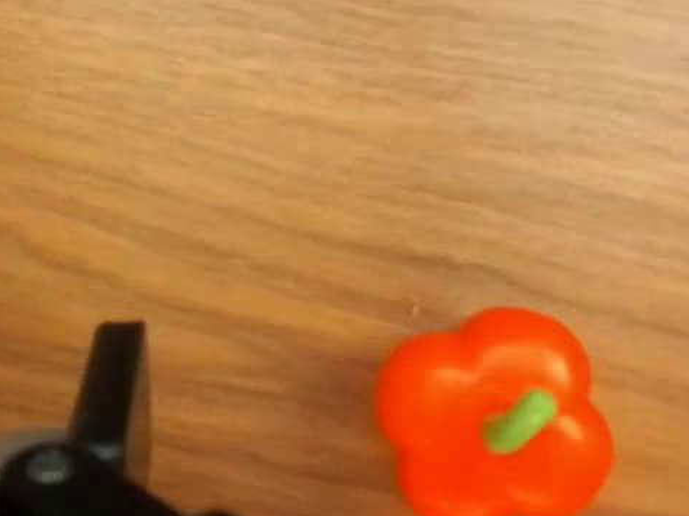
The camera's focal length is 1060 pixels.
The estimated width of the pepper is 1.9 in.
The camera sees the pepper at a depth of 9.8 in.
